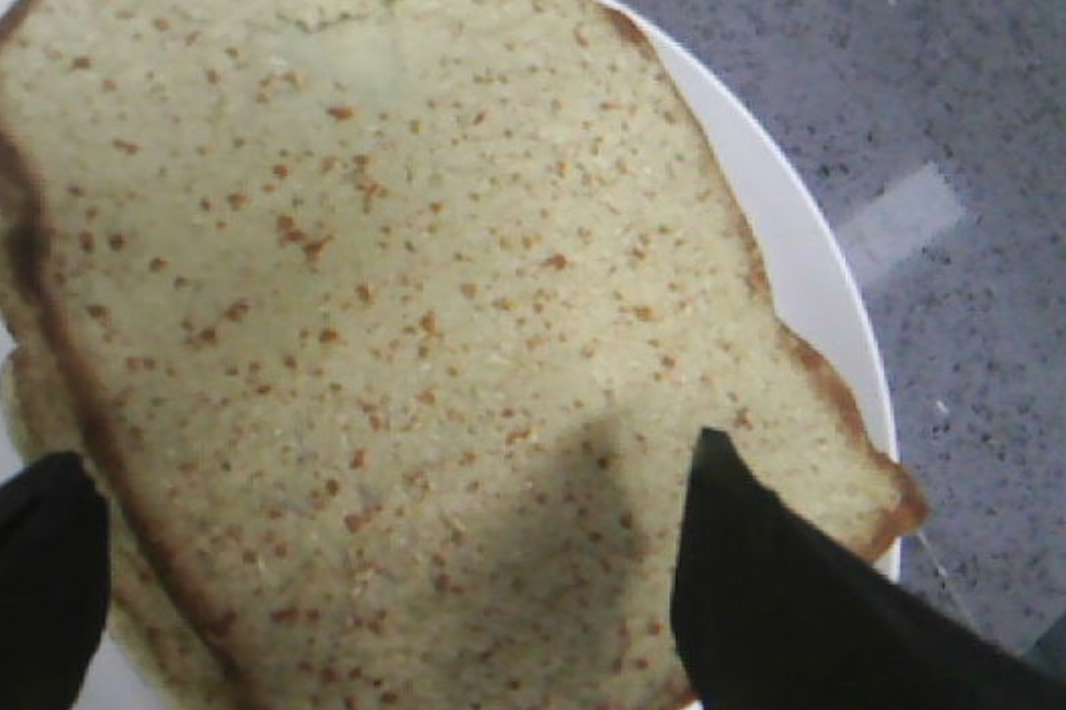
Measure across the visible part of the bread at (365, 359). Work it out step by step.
Real span ≈ 11.0 cm
Edges: (120, 507), (710, 154)
Apparent span = √((710 − 120)² + (507 − 154)²) = 688 px
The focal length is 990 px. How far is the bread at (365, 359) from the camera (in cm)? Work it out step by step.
Depth = focal length × real span / apparent span = 990 × 11.0 / 688 = 15.8 cm
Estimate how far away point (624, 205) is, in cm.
16.2
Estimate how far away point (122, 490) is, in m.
0.136
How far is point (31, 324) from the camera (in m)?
0.145
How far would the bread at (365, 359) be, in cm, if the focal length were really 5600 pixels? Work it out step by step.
Depth = focal length × real span / apparent span = 5600 × 11.0 / 688 = 89.5 cm
